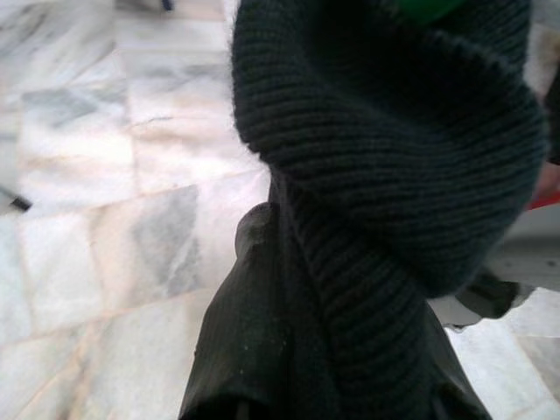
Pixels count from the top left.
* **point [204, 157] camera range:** 83.8 cm
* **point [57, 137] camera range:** 82.6 cm
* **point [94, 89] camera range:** 87.4 cm
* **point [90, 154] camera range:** 81.9 cm
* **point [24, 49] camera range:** 90.3 cm
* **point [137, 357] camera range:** 67.8 cm
